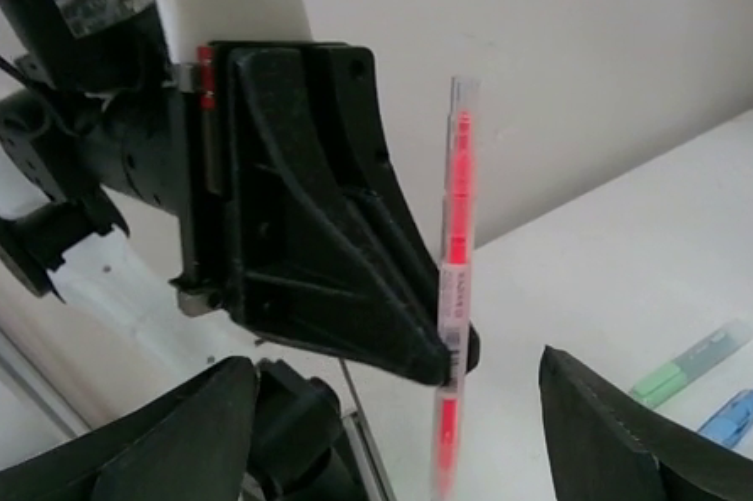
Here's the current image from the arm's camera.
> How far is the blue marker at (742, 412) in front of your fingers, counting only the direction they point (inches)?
6.0
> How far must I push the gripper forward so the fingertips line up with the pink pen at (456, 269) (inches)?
2.1
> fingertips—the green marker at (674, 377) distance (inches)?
17.2
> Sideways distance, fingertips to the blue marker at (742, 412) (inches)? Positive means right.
9.4
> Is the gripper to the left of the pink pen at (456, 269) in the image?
yes
